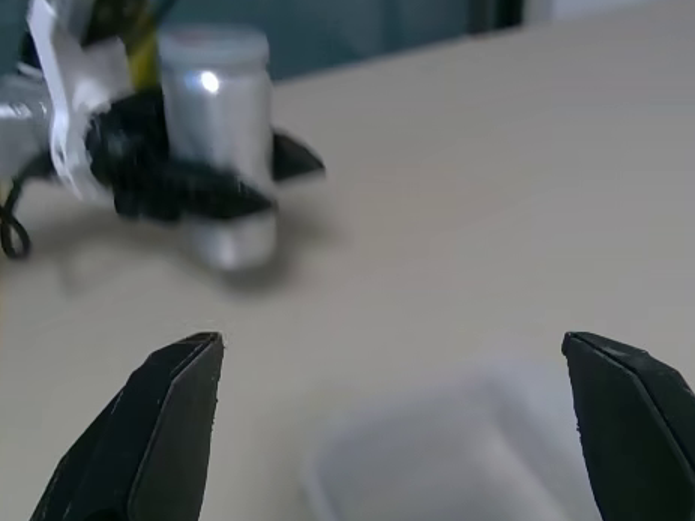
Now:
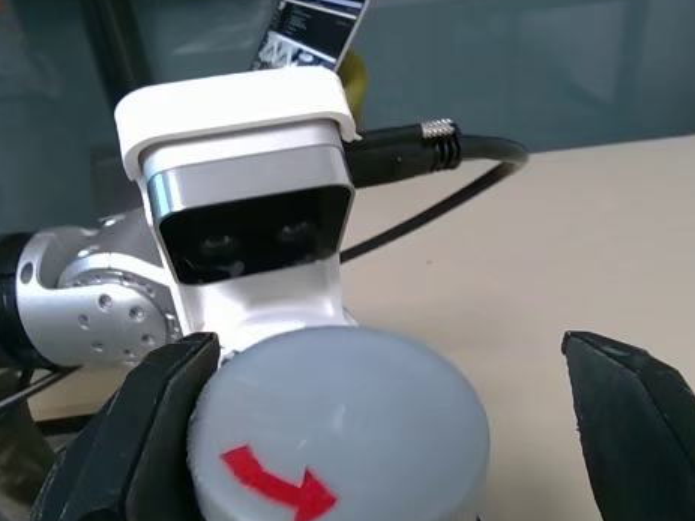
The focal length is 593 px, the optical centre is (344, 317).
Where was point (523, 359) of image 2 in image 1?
[352, 203]
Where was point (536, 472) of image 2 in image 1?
[384, 265]
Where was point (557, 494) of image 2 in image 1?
[403, 274]
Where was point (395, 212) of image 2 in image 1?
hidden
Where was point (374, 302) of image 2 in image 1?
hidden
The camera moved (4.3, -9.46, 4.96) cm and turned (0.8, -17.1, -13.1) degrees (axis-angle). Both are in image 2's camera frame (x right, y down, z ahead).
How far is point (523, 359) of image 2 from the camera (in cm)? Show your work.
Match in image 1: (352, 203)
Lens distortion: small
Without the rotation = (352, 203) rotated by (-0.8, 17.1, 13.1) degrees = (560, 231)
Shift in y = 231 − 359 = -128 px
Pixels from centre = 231 − 317 = -86 px
Depth = (focal length × move down − pixels from centre × move ahead) ÷ shift = (593 × (-9.46) − (-86) × 4.96) ÷ (-128) = (-5609.78 − (-426.56)) ÷ (-128) = -5183.22 ÷ (-128) = 40.5 cm
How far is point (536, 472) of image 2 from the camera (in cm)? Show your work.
Match in image 1: (384, 265)
Lens distortion: small
Without the rotation = (384, 265) rotated by (-0.8, 17.1, 13.1) degrees = (580, 302)
Shift in y = 302 − 472 = -170 px
Pixels from centre = 302 − 317 = -15 px
Depth = (focal length × move down − pixels from centre × move ahead) ÷ shift = (593 × (-9.46) − (-15) × 4.96) ÷ (-170) = (-5609.78 − (-74.4)) ÷ (-170) = -5535.38 ÷ (-170) = 32.6 cm
